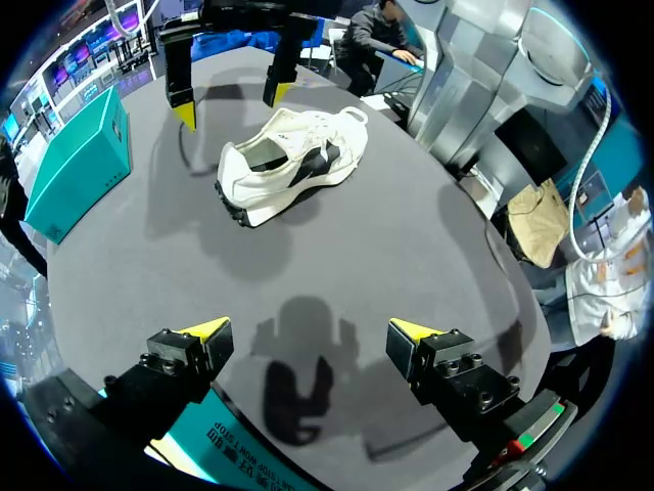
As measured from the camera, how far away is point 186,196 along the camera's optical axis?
315 mm

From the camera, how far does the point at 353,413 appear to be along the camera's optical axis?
226mm

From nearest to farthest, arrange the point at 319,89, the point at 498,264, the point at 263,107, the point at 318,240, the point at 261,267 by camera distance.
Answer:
the point at 261,267, the point at 318,240, the point at 498,264, the point at 263,107, the point at 319,89

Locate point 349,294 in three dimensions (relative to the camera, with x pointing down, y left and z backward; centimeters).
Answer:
(6.7, -4.0, -29.3)

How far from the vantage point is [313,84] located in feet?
1.659

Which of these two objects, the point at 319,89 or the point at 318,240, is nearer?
the point at 318,240

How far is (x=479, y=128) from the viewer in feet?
1.707

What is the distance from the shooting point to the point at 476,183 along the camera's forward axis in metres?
0.778

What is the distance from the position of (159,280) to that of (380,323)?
33.1 centimetres

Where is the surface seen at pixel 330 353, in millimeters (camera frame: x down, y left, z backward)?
(141, -13, -258)

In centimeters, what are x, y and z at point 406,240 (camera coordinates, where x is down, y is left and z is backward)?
(-0.7, -14.1, -33.9)

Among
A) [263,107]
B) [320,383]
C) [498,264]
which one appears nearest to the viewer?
[320,383]

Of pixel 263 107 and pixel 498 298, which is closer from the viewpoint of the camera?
pixel 498 298

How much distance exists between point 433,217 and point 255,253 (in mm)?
320

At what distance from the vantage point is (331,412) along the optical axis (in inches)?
8.82

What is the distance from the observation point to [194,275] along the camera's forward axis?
10.63 inches

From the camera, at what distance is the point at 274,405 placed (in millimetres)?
219

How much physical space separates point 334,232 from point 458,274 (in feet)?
0.776

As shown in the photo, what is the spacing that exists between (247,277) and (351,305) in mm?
146

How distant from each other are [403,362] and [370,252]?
24.5 cm

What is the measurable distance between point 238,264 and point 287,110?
0.226 m

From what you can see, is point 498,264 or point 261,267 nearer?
point 261,267

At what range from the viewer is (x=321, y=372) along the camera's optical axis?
0.246 m
